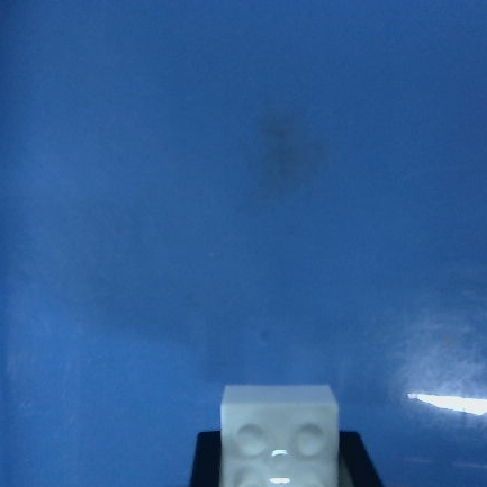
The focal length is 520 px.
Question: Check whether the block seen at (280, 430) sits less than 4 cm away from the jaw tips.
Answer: yes

